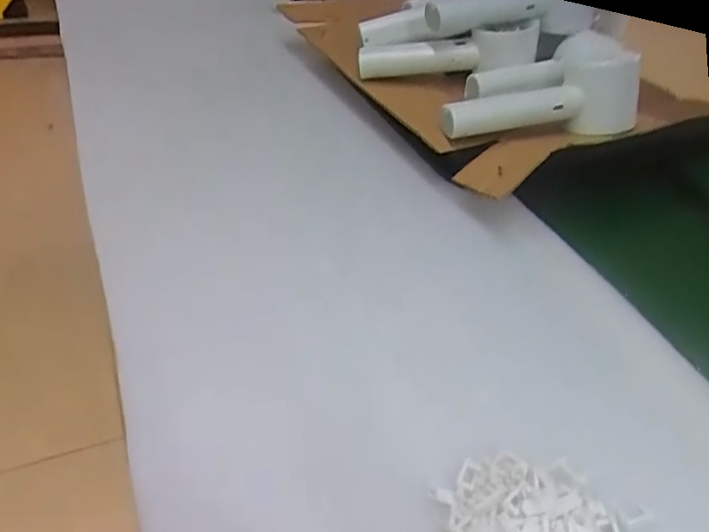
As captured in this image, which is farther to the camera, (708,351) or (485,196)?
(708,351)

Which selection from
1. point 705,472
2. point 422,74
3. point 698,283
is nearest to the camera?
point 705,472

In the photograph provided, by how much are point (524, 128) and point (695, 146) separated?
196mm

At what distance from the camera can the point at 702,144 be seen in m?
0.535

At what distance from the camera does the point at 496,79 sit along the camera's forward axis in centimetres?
49.9

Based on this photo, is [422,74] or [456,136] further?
[422,74]

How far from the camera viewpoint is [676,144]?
52.9 centimetres

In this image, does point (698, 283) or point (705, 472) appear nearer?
point (705, 472)

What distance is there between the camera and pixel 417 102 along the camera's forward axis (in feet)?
1.796

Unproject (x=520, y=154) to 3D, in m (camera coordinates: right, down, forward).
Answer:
(0.130, -0.088, 0.444)

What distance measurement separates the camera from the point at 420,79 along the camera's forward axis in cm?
52.7

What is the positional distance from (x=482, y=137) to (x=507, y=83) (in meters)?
0.079

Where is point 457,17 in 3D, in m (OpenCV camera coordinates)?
(0.097, -0.234, 0.533)

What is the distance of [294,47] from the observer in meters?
0.653

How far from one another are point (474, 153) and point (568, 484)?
26.9 cm

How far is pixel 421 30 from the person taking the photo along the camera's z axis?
22.59 inches

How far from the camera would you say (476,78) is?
497 millimetres

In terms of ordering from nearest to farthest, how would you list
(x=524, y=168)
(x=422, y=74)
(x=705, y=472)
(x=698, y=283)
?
(x=705, y=472), (x=524, y=168), (x=422, y=74), (x=698, y=283)

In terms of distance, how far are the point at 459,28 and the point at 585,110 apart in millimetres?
156

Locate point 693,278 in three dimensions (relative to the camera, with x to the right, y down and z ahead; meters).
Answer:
(0.382, 0.014, 0.637)

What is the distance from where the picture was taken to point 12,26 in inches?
57.77

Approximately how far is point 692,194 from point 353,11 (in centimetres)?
41.8

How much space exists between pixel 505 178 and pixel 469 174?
0.102 feet
